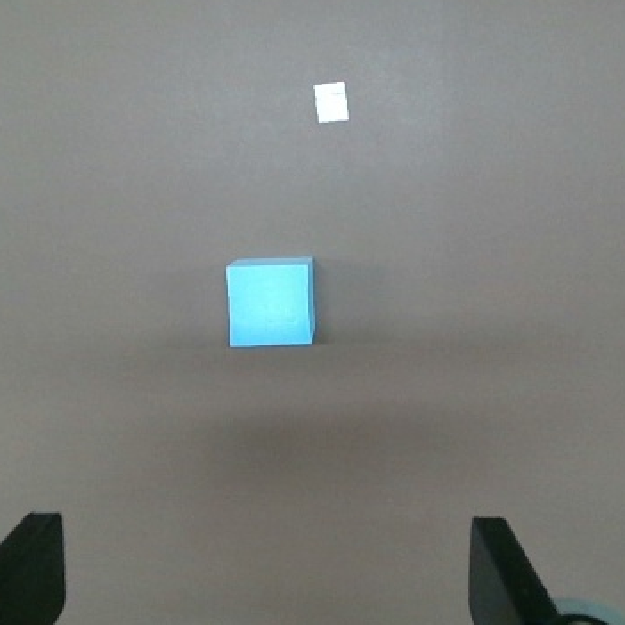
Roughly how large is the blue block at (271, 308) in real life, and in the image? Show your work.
Physical span ≈ 6.4 cm
Edges: (270, 258), (273, 345)
Span in pixels = √((273 − 270)² + (345 − 258)²) = 87 px
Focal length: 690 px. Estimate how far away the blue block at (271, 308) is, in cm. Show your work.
Distance = focal length × physical span ÷ span in pixels = 690 × 6.4 ÷ 87 = 50.8 cm
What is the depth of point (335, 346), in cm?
56.7
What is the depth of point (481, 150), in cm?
54.7
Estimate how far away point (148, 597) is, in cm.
59.4
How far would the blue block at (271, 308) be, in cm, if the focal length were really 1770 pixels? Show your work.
Distance = focal length × physical span ÷ span in pixels = 1770 × 6.4 ÷ 87 = 130.2 cm
